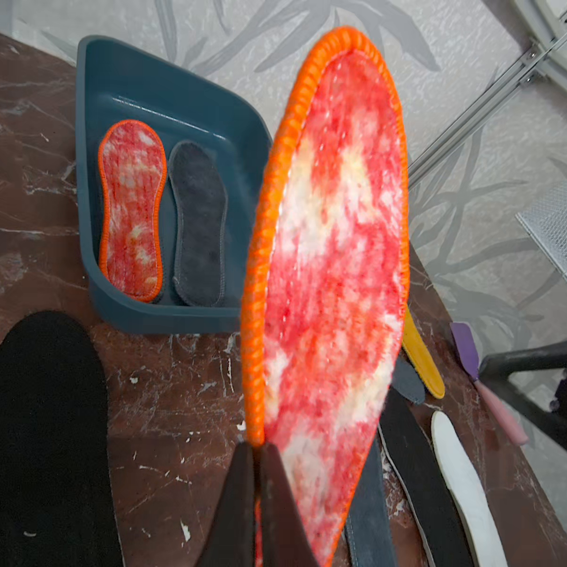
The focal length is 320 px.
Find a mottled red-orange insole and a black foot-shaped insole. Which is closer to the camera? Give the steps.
Mottled red-orange insole: at (130, 152), depth: about 37.1 cm
Black foot-shaped insole: at (199, 192), depth: about 41.3 cm
Comparison: 37.1 < 41.3
Closer to the camera: mottled red-orange insole
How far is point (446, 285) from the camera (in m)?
0.720
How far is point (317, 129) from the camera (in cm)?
9.8
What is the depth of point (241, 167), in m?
0.498
